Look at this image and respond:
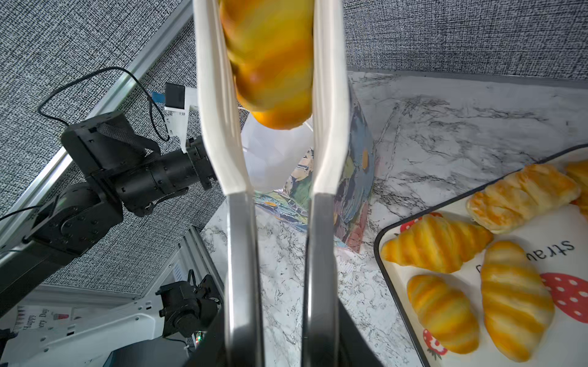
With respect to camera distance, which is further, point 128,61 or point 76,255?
point 128,61

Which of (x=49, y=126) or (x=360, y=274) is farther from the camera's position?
(x=49, y=126)

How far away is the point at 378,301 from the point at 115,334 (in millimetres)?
462

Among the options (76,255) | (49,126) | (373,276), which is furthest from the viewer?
(49,126)

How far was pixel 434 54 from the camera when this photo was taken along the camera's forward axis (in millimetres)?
494

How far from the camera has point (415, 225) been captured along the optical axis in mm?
336

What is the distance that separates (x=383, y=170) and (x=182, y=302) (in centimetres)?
50.0

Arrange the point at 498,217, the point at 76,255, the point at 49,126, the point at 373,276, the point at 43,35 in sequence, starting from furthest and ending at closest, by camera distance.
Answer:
the point at 49,126 > the point at 43,35 > the point at 373,276 > the point at 498,217 > the point at 76,255

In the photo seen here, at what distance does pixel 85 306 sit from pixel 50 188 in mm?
376

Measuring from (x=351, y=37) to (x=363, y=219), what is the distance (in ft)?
1.681

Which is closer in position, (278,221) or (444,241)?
(444,241)

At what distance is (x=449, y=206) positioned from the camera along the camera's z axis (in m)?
0.348

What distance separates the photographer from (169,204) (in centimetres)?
67.5

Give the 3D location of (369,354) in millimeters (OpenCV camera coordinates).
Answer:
(24, 47, 58)

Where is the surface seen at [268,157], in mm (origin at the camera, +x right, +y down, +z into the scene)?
(-29, -30, 355)

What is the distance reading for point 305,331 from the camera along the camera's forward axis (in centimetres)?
5.7

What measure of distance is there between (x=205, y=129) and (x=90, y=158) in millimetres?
275

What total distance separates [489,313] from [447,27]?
19.74 inches

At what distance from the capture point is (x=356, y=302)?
36.8 centimetres

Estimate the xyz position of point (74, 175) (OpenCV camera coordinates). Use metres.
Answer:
(-0.516, -0.001, 0.503)

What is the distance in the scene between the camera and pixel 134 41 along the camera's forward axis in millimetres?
487

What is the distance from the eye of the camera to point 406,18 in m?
0.474

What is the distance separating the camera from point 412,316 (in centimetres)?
31.2
